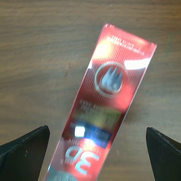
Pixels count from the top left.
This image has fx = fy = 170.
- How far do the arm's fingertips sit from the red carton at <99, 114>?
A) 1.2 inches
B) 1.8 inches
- A
